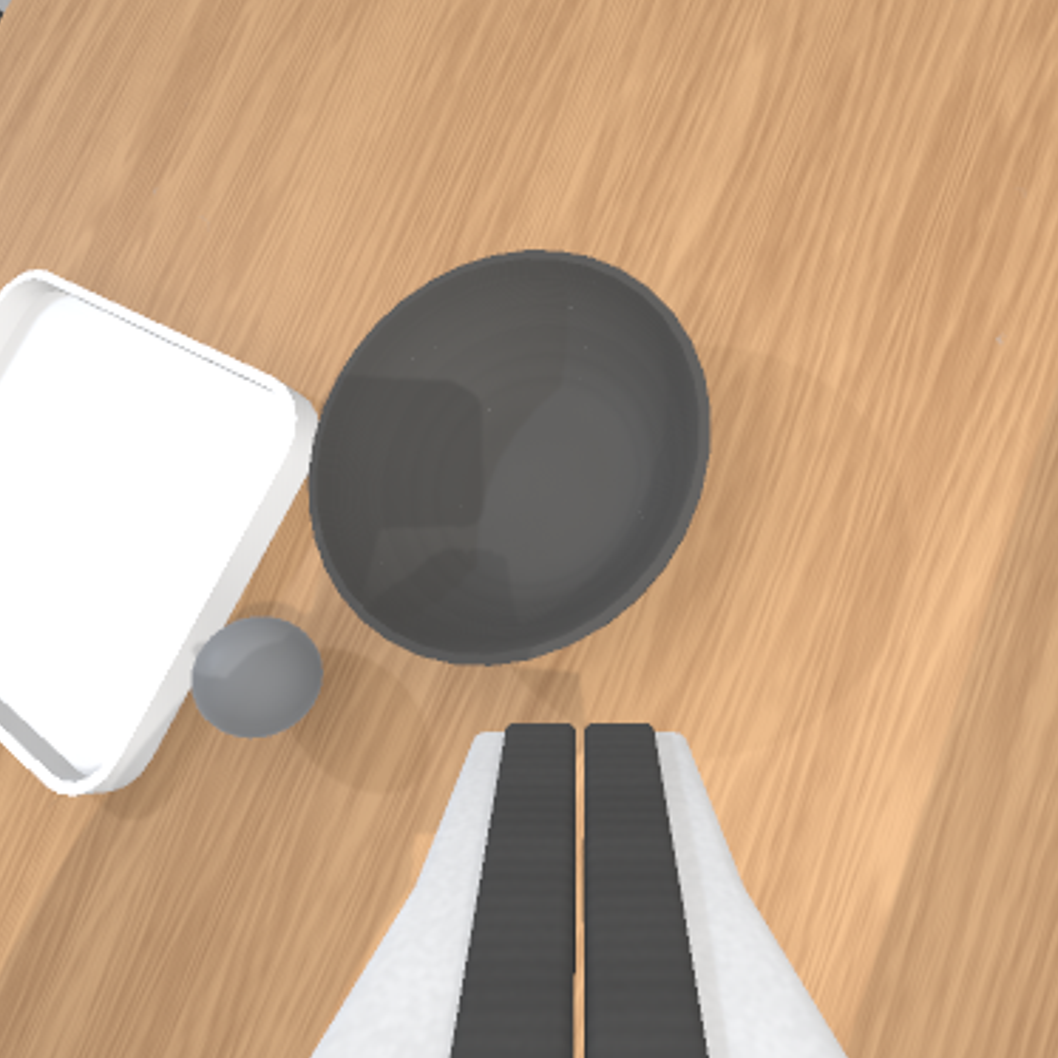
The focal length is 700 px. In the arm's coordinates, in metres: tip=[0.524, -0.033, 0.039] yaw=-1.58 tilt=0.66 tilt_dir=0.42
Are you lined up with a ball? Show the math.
Ball: pixel (256, 676)
Where the gripper would land if it went straight down: (724, 750)
Gap right in the picture ≈ -0.137 m
Gap up in the picture ≈ 0.022 m
Picture right, in the arm's axes = (cos(yaw), sin(yaw)) = (cos(-1.58), sin(-1.58)) = (-0.009, -1.000)
Picture up, in the arm's axes = (-sin(yaw), cos(yaw)) = (1.000, -0.009)
Move = gap right × picture right + gap up × picture up = -0.137 × (-0.009, -1.000) + 0.022 × (1.000, -0.009) = (0.023, 0.137) m
Goal = tip + move = (0.524, -0.033) + (0.023, 0.137) = (0.547, 0.104) m
Length of the move = √(0.023² + 0.137²) = 0.139 m
Lined up (within 0.02 m)? 0.139 ≥ 0.02, so no
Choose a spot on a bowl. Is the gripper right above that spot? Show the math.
Bowl: pixel (509, 458)
Where the gripper would land if it went straight down: (724, 750)
Gap right in the picture ≈ -0.068 m
Gap up in the picture ≈ 0.095 m
Picture right, in the arm's axes = (cos(yaw), sin(yaw)) = (cos(-1.58), sin(-1.58)) = (-0.009, -1.000)
Picture up, in the arm's axes = (-sin(yaw), cos(yaw)) = (1.000, -0.009)
Move = gap right × picture right + gap up × picture up = -0.068 × (-0.009, -1.000) + 0.095 × (1.000, -0.009) = (0.096, 0.067) m
Goal = tip + move = (0.524, -0.033) + (0.096, 0.067) = (0.620, 0.034) m
Length of the move = √(0.096² + 0.067²) = 0.117 m
Lined up (within 0.02 m)? 0.117 ≥ 0.02, so no
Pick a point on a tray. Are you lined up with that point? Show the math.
Tray: pixel (78, 526)
Where the gripper would land if it went straight down: (724, 750)
Gap right in the picture ≈ -0.269 m
Gap up in the picture ≈ 0.089 m
Picture right, in the arm's axes = (cos(yaw), sin(yaw)) = (cos(-1.58), sin(-1.58)) = (-0.009, -1.000)
Picture up, in the arm's axes = (-sin(yaw), cos(yaw)) = (1.000, -0.009)
Move = gap right × picture right + gap up × picture up = -0.269 × (-0.009, -1.000) + 0.089 × (1.000, -0.009) = (0.091, 0.268) m
Goal = tip + move = (0.524, -0.033) + (0.091, 0.268) = (0.615, 0.235) m
Length of the move = √(0.091² + 0.268²) = 0.283 m
Lined up (within 0.02 m)? 0.283 ≥ 0.02, so no
